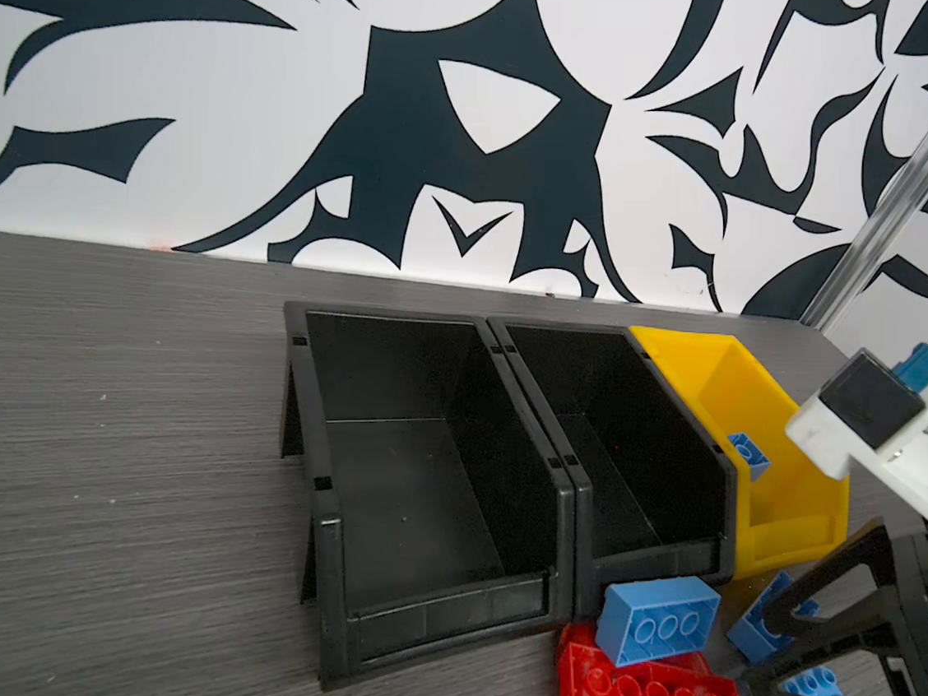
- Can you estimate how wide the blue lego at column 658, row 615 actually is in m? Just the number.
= 0.039
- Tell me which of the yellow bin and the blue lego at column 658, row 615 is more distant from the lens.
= yellow bin
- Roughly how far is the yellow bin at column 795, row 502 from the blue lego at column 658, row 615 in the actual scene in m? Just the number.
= 0.190
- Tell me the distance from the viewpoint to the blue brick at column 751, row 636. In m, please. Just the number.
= 0.332
